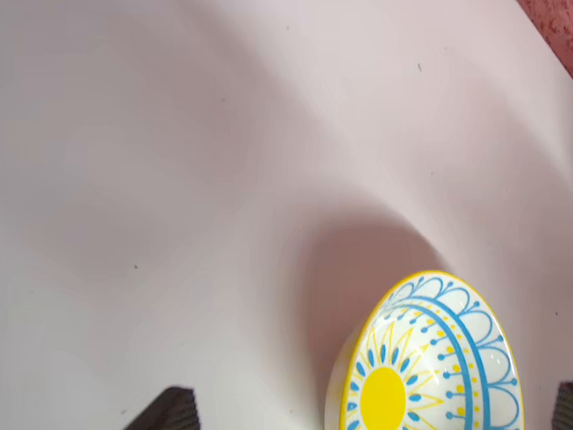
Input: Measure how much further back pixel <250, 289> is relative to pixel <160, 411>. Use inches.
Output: Approximately 5.4 in.
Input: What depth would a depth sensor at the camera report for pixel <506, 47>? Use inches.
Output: I'd say 15.7 in.
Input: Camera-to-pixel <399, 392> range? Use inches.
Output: I'd say 9.9 in.
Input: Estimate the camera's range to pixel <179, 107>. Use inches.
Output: 9.2 in from the camera.
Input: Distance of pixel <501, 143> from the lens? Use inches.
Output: 14.2 in.
